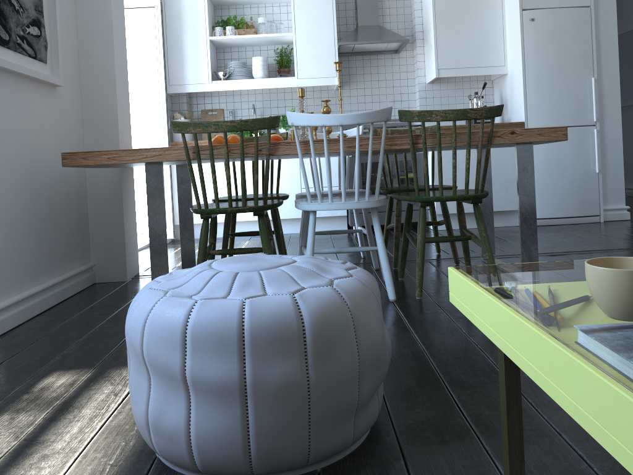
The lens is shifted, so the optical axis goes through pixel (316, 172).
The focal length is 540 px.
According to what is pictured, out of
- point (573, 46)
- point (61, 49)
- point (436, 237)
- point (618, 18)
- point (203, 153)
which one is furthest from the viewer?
point (618, 18)

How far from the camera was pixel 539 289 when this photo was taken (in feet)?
21.5

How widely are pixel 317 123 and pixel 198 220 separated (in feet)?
9.38

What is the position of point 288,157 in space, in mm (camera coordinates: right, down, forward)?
(-136, -74, 2640)

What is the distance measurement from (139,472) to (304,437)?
0.36 m

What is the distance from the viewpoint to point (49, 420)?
136 centimetres

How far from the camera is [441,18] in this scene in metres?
4.85

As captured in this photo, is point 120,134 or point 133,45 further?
point 133,45

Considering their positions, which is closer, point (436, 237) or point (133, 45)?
point (436, 237)

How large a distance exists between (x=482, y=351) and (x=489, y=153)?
38.6 inches

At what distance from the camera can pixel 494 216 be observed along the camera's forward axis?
4.63m

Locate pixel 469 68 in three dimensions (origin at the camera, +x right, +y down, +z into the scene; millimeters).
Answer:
(1366, -930, 4860)

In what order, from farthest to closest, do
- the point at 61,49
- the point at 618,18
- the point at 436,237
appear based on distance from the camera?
the point at 618,18
the point at 61,49
the point at 436,237

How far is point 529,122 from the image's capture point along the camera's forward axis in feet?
14.9

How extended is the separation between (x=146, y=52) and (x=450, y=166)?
11075 millimetres

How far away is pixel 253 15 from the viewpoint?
534 centimetres

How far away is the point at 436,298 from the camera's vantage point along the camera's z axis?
2.36 m

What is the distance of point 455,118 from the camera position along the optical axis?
7.57 ft

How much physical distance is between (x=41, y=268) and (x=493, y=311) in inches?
92.4

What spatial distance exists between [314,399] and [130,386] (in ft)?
1.40

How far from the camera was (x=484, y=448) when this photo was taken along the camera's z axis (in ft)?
3.74

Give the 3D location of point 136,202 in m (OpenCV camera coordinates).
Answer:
(-4.29, 0.71, 12.95)
